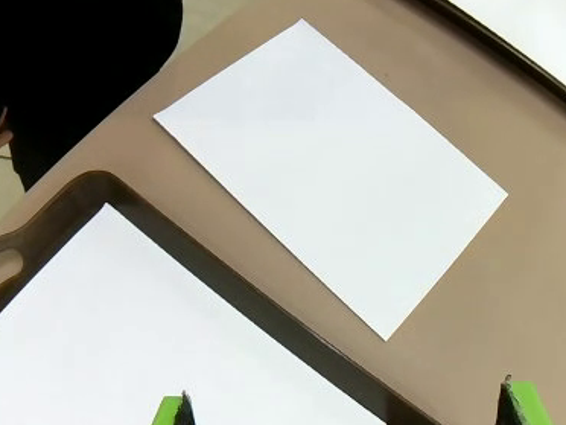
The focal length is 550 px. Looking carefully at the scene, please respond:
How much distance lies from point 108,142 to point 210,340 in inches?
7.99

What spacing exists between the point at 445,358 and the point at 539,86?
36.9 centimetres

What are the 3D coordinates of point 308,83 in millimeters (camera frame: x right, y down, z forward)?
(25, -132, 550)

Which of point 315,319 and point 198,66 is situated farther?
point 198,66

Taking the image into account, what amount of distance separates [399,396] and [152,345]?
19.7cm

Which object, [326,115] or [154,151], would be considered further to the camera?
[326,115]

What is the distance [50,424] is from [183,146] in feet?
0.868

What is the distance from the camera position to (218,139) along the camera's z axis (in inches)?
19.83

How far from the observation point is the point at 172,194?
0.473 m

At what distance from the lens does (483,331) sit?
0.466m

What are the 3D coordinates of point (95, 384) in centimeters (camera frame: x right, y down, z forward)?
(-14.5, 13.0, 39.1)

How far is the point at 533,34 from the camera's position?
2.122 feet

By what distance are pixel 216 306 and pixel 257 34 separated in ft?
0.981

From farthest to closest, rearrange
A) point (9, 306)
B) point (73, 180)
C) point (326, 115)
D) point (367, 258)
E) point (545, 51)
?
point (545, 51) → point (326, 115) → point (367, 258) → point (73, 180) → point (9, 306)

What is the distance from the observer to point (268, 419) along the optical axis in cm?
40.2

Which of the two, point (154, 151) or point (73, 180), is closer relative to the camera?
point (73, 180)

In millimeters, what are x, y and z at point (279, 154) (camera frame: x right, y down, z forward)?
(-4, -53, 507)

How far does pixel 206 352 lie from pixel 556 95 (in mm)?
506

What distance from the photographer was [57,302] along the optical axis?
0.413 metres

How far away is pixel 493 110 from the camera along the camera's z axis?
58.0 centimetres

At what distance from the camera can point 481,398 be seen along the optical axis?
43.9 cm

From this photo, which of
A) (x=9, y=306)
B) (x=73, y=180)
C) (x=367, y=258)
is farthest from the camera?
(x=367, y=258)

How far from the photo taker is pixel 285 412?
1.333ft
